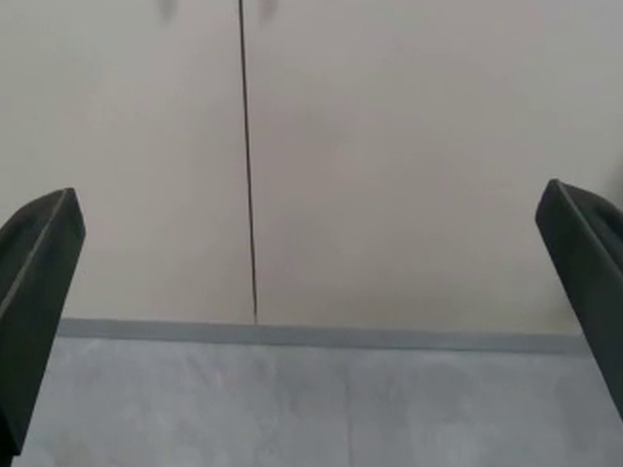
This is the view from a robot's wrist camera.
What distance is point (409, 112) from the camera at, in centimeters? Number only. 54.7
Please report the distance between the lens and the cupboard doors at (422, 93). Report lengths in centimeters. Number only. 53.4
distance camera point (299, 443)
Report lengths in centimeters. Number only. 74.9
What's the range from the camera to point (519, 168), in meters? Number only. 0.593
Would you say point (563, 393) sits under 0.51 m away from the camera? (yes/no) no
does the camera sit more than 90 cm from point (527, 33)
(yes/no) no
